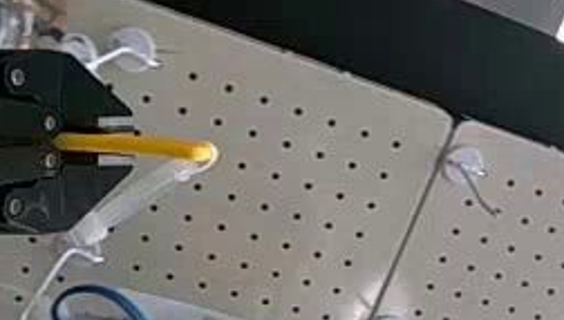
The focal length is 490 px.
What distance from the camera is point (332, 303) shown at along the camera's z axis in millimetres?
445

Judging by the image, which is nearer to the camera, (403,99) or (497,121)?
(403,99)

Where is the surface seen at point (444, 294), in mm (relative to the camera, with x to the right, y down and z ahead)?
(152, 125, 443)

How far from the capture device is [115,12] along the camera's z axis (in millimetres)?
371

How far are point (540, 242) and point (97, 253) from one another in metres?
0.392

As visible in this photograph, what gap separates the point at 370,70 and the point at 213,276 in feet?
0.749

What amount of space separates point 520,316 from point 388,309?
0.131 metres

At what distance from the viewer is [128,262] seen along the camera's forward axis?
43.1 cm

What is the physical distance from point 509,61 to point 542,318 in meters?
0.251

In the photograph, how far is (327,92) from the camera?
389mm

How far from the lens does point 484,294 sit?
444 mm

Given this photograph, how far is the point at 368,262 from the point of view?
17.07 inches

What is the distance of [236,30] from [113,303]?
234 mm

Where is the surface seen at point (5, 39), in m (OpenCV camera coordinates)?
(-0.159, -0.070, 0.291)

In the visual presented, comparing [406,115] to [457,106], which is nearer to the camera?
[406,115]

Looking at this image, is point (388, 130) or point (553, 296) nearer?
point (388, 130)

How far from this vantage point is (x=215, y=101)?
390mm

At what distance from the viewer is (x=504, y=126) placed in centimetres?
43.6

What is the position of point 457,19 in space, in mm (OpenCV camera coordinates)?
(155, -124, 409)

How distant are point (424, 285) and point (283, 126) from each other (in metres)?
0.198

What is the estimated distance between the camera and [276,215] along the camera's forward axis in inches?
16.50
